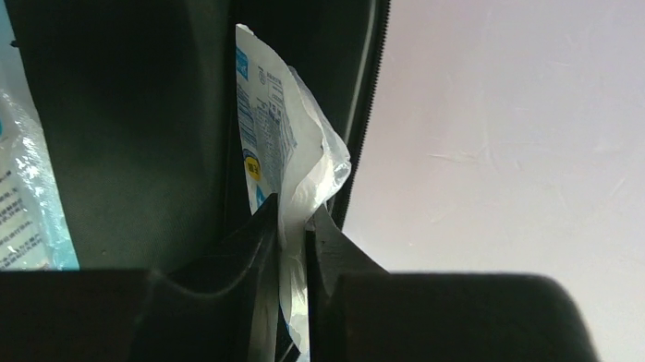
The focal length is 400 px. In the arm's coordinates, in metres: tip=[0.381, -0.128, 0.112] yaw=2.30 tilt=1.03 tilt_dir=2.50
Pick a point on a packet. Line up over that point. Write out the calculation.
Packet: at (296, 155)
Spot straight below the gripper: (247, 181)
Gap right in the picture ~ -0.010 m (measured in the arm's xy plane; from this camera angle, the point appears right of the landing spot)
Gap up in the picture ~ 0.034 m
Picture right, in the arm's axes = (cos(yaw), sin(yaw)) = (cos(2.30), sin(2.30)) = (-0.666, 0.746)
Picture up, in the arm's axes = (-sin(yaw), cos(yaw)) = (-0.746, -0.666)
Move = gap right * picture right + gap up * picture up = -0.010 * (-0.666, 0.746) + 0.034 * (-0.746, -0.666) = (-0.019, -0.030) m
Goal = tip + move = (0.381, -0.128) + (-0.019, -0.030) = (0.362, -0.158) m
Distance to move = sqrt((-0.019)**2 + (-0.030)**2) = 0.036 m
Lined up before moving (within 0.02 m)? 0.036 >= 0.02, so no
